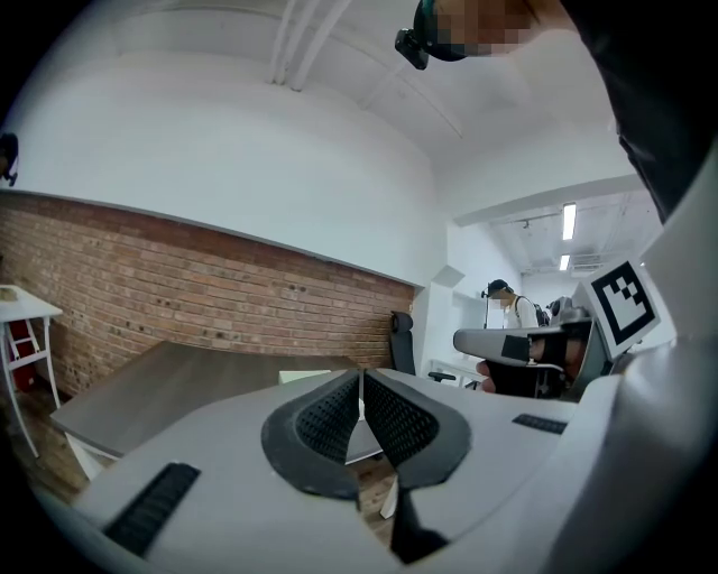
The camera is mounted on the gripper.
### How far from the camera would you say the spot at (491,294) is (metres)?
I'd estimate 2.06 m.

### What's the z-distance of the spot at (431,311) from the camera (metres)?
Close to 1.50 m.

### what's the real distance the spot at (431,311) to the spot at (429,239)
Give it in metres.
0.72 m or so.

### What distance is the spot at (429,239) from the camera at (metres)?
Depth: 1.62 m.

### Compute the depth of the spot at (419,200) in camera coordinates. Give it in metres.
About 1.60 m from the camera.

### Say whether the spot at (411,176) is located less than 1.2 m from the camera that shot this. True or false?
false

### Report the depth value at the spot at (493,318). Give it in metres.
2.15 m.

